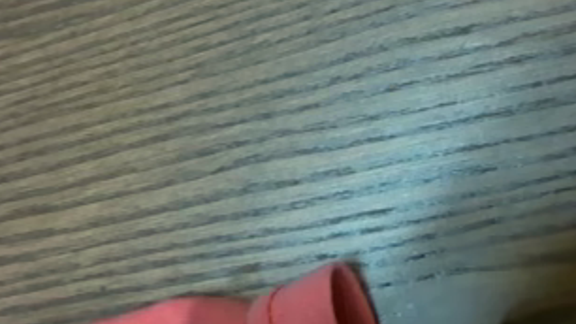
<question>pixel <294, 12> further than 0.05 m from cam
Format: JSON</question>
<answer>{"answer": true}</answer>
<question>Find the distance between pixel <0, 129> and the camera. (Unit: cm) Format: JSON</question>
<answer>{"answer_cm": 15}</answer>
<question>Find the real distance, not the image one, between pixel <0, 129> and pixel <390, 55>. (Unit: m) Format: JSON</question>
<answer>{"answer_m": 0.10}</answer>
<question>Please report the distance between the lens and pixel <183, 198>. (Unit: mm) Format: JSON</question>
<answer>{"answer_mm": 136}</answer>
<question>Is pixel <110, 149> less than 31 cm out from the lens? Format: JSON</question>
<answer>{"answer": true}</answer>
